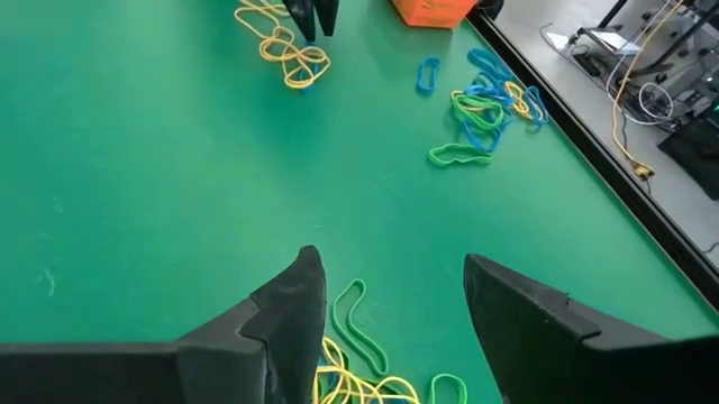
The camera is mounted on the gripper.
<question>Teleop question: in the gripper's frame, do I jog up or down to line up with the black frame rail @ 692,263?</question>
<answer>The gripper should go down.</answer>
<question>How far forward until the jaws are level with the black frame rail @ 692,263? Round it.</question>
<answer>Close to 0.25 m.</answer>
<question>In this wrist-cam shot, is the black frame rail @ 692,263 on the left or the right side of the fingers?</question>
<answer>It's right for the black frame rail @ 692,263.</answer>
